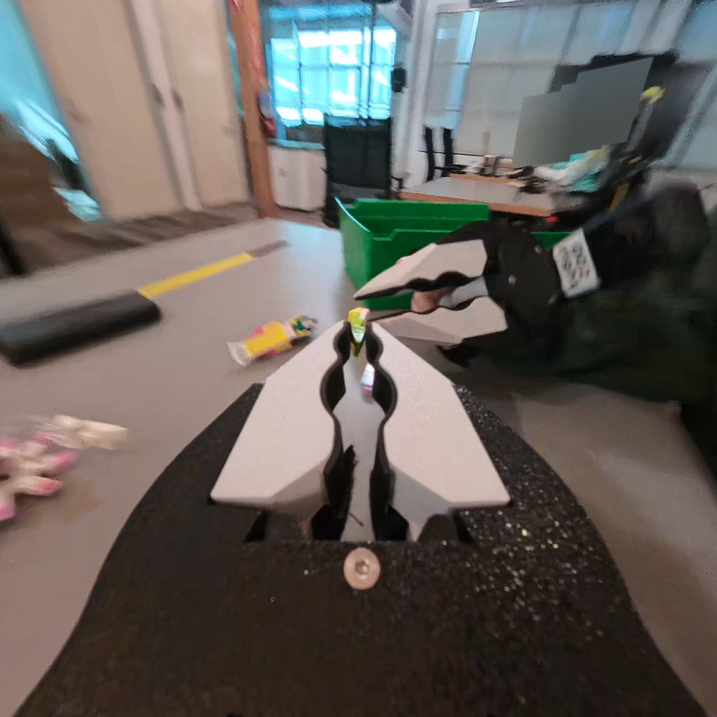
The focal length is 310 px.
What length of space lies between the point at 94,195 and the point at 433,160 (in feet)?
11.332

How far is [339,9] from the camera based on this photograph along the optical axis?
4272 millimetres

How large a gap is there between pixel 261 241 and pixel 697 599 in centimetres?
71.4

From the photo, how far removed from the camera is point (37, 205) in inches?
110.17

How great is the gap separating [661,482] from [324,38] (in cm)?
663.4

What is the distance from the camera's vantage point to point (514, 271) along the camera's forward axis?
21.7cm

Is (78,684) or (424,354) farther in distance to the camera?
(424,354)

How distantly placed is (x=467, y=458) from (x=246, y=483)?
0.051 metres

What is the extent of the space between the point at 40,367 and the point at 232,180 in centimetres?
525.1

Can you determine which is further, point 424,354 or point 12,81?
point 12,81

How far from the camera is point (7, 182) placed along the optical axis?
2.600m

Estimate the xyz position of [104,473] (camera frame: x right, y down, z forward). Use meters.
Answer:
(-0.163, 0.074, 0.197)

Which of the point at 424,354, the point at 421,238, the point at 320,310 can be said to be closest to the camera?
the point at 424,354

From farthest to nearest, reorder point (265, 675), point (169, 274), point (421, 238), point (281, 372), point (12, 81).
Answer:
point (12, 81) > point (169, 274) > point (421, 238) > point (281, 372) > point (265, 675)

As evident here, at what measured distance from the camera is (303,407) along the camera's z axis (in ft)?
0.284

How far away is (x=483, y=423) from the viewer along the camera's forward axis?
82mm

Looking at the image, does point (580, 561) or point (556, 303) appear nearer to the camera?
point (580, 561)

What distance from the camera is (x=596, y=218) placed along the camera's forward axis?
0.191 m

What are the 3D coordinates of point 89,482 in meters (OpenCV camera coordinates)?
(-0.169, 0.077, 0.192)

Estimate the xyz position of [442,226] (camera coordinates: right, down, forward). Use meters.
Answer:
(0.152, -0.240, 0.551)

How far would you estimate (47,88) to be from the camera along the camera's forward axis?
2.650 m

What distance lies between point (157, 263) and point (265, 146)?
340.0 centimetres

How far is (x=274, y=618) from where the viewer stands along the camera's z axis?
0.146ft
